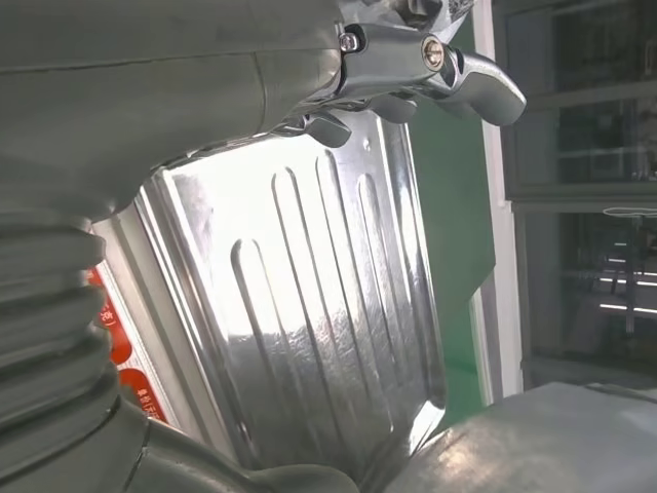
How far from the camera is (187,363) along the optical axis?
20.8 cm

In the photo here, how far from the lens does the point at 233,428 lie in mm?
229

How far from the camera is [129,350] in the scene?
0.191 metres

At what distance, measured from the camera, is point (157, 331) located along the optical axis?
19.8 centimetres

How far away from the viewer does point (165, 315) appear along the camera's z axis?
0.198 m

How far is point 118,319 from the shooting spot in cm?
18.7
